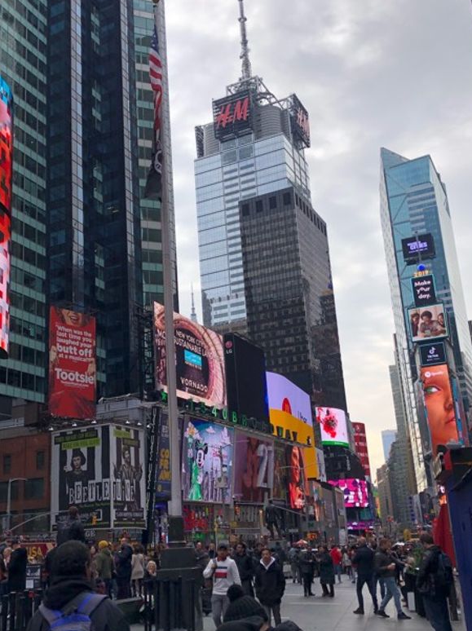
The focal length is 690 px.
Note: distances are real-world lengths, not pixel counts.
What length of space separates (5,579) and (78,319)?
32985mm

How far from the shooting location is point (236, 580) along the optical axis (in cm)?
1299

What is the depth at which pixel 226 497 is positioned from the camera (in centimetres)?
6535

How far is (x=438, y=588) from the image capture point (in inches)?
440

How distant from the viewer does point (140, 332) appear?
54986mm

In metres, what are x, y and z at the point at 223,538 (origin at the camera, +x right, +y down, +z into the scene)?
(-1.10, 19.60, 60.36)

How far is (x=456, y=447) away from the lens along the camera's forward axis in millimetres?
11104

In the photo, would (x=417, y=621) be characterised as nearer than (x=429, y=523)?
Yes

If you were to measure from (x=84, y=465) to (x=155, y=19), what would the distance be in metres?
36.9

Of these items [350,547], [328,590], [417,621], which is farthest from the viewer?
[350,547]

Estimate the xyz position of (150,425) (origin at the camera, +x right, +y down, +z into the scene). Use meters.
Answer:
(-6.74, 8.67, 53.70)

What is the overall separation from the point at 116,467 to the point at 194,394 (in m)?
15.0

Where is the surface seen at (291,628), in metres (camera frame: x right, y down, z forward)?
(0.37, 2.12, 4.68)

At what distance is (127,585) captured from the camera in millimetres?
17823

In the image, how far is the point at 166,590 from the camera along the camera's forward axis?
14.0 metres

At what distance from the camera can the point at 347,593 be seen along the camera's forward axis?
24.5 meters

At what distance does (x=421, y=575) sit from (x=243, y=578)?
486 centimetres

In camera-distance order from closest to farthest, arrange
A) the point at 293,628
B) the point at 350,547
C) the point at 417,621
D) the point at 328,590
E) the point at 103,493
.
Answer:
1. the point at 293,628
2. the point at 417,621
3. the point at 328,590
4. the point at 350,547
5. the point at 103,493

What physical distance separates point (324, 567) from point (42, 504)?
40262 millimetres

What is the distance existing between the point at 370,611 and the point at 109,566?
711 cm

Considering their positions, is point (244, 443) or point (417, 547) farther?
point (244, 443)

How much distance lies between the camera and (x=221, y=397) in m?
67.2

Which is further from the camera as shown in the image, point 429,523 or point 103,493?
point 429,523
